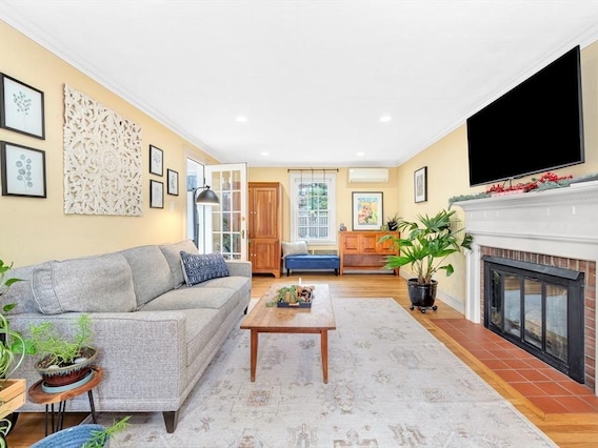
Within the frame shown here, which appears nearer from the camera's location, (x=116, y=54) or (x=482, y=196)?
(x=116, y=54)

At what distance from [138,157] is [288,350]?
246cm

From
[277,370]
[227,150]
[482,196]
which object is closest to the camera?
[277,370]

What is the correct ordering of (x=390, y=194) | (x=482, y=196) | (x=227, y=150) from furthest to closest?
(x=390, y=194) → (x=227, y=150) → (x=482, y=196)

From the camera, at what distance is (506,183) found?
2.74 metres

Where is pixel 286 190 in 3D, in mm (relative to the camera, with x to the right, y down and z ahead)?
(-251, -729, 6547)

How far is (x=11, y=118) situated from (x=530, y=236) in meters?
3.75

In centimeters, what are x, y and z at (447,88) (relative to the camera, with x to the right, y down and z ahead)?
(139, -126, 272)

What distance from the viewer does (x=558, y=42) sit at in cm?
199

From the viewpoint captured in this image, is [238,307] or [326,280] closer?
[238,307]

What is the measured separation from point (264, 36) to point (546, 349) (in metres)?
3.15

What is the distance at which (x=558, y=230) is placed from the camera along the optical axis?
82.1 inches

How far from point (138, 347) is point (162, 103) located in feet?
8.41

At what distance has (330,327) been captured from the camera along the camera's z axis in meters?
2.01

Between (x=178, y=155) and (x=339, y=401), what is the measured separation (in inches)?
140

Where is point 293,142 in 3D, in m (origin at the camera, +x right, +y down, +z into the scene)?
(-0.08, -1.26, 4.60)

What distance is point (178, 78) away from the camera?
261 cm

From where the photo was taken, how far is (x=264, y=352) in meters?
2.55

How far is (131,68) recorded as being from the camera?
8.14 ft

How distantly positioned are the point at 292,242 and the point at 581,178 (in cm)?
511

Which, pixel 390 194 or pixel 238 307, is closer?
pixel 238 307

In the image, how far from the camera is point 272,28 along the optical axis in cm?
191

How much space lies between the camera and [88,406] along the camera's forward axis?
163cm
